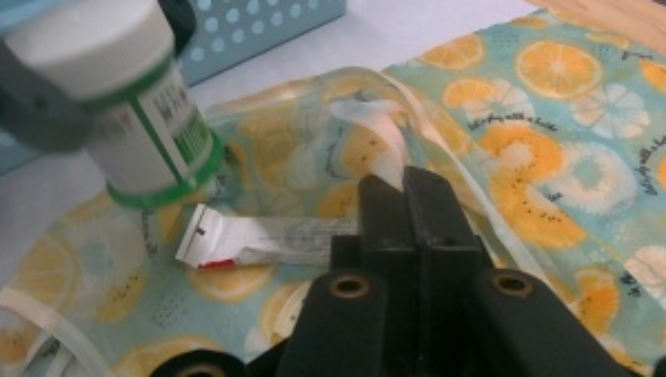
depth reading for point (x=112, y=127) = 13cm
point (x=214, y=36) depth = 31cm
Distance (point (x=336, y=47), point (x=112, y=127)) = 23cm
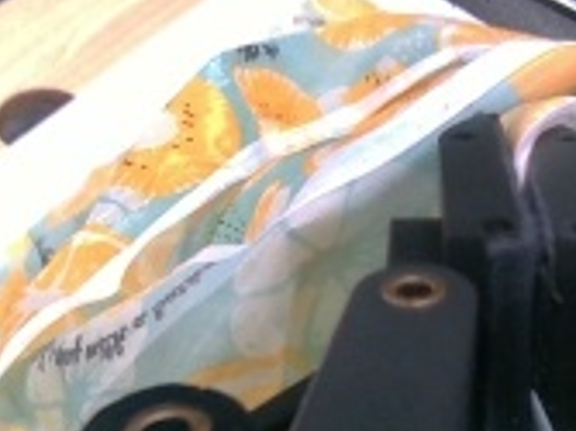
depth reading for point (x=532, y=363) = 8cm
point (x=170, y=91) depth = 46cm
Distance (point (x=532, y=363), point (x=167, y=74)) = 41cm
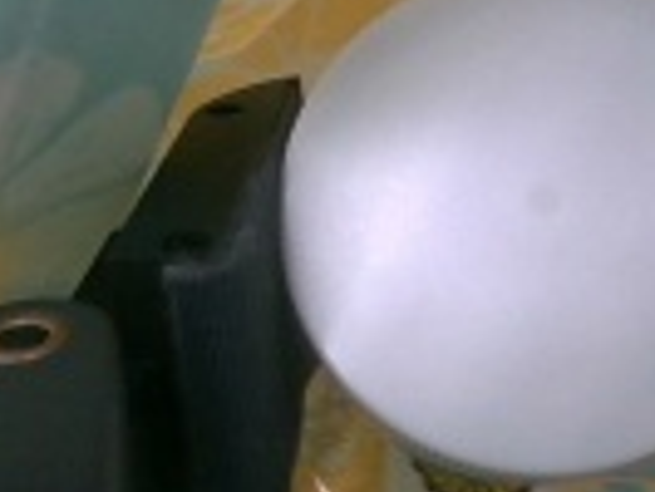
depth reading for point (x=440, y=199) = 7cm
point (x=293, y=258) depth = 8cm
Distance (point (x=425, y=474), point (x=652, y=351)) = 7cm
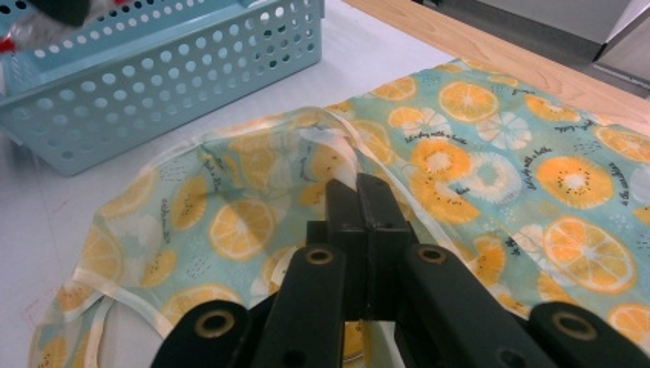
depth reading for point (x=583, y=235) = 22cm
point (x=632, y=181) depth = 24cm
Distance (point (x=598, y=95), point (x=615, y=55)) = 141cm
